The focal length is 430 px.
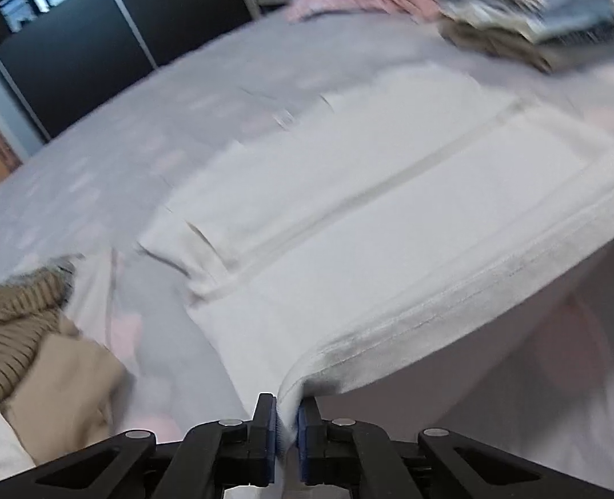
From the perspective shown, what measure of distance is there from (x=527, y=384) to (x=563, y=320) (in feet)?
0.207

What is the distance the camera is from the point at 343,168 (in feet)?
1.698

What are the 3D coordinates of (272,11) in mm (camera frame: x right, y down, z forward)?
(-168, -1281, 2023)

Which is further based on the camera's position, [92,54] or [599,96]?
[92,54]

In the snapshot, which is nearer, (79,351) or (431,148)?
(79,351)

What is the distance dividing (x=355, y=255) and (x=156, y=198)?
14.93 inches

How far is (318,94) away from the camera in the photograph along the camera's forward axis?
28.92 inches

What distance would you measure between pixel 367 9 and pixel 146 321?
1.151 meters

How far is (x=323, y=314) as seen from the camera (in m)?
0.356

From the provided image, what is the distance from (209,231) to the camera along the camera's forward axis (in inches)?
19.43

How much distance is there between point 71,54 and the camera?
1985mm

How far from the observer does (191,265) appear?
0.457 meters

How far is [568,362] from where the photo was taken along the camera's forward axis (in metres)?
0.256

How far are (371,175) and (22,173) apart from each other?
1318 millimetres

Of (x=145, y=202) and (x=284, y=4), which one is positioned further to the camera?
(x=284, y=4)

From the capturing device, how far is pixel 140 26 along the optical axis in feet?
6.912

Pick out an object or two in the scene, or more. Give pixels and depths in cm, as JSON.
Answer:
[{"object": "white garment", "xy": [401, 196], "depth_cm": 44.3}]

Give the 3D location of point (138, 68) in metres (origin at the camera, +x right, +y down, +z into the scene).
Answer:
(-0.970, -1.094, 2.225)
